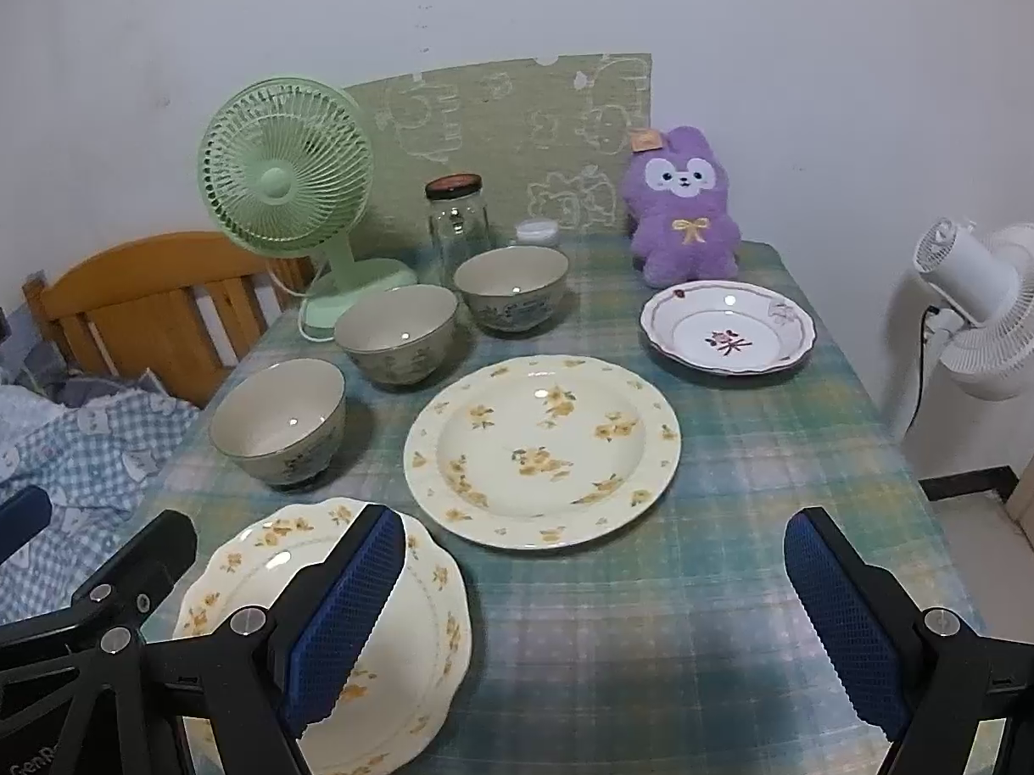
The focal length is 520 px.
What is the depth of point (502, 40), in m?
0.584
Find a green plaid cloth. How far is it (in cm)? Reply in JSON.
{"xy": [651, 705], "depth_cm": 24.4}
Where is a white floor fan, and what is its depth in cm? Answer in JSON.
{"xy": [1009, 287], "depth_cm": 56.1}
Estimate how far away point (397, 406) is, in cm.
47.0
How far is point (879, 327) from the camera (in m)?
0.841
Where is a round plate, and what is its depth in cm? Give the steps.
Location: (543, 452)
Endpoints: (405, 452), (679, 452)
Apparent size = 679 − 405 = 274 px
True size ≈ 20.2 cm
Distance = focal length × true size ÷ apparent size = 520 × 20.2 ÷ 274 = 38.3 cm
